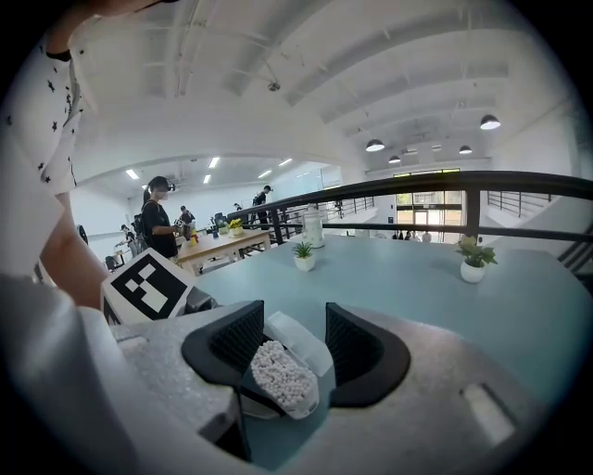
What depth would a depth sensor at the camera report for the spot at (x=312, y=144)? I need it in feet. 12.2 feet
Depth to the spot at (x=310, y=234), please. I need it in feet. 2.0 feet
Kindly provide the distance between the spot at (x=310, y=234) and the spot at (x=372, y=131). I need it in feet. 18.5 feet
The spot at (x=327, y=142) — depth? I need it in feet. 13.3 feet
Less than 29 feet between the lens and the spot at (x=372, y=131)? Reply YES or NO. YES
If you stretched a string from the spot at (x=413, y=205) straight to the spot at (x=327, y=142), how long would it be? I need it in feet. 14.5 feet
How far off is the spot at (x=376, y=274) from whoever took this picture? I need it in feet. 1.1 feet
